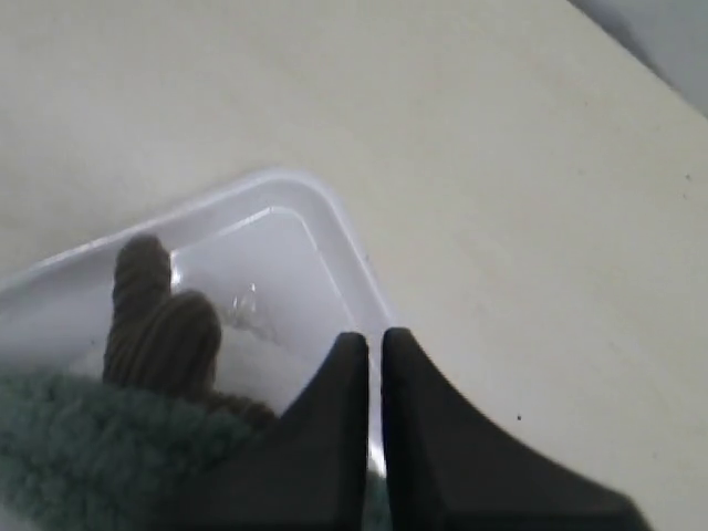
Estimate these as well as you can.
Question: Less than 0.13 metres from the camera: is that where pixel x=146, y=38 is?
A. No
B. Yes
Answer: A.

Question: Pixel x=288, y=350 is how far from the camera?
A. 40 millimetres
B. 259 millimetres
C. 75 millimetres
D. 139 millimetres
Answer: B.

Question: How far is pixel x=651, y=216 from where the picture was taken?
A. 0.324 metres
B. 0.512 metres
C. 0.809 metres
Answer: A.

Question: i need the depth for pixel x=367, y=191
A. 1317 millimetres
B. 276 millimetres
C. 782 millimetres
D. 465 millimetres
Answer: B.

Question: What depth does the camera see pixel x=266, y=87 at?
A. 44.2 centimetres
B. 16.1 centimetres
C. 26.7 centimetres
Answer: C.

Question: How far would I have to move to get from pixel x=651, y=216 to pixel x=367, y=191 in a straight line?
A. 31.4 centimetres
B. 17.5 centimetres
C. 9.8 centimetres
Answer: B.

